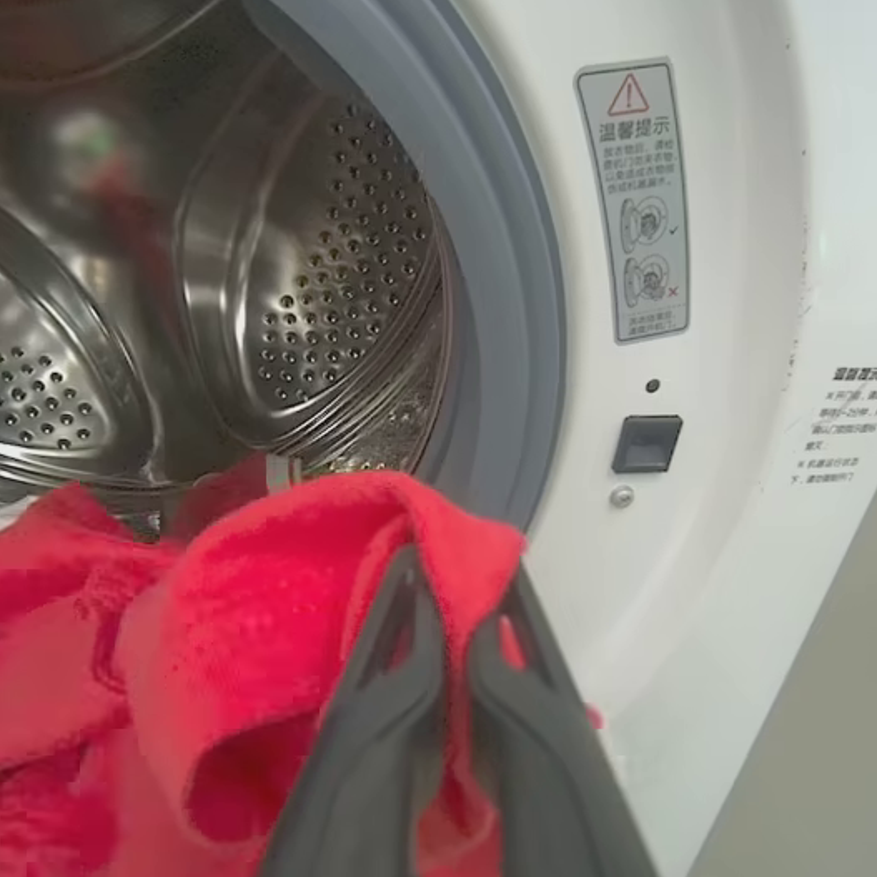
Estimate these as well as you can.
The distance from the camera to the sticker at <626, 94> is 0.214 meters.
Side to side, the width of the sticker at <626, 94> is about 0.025 meters.
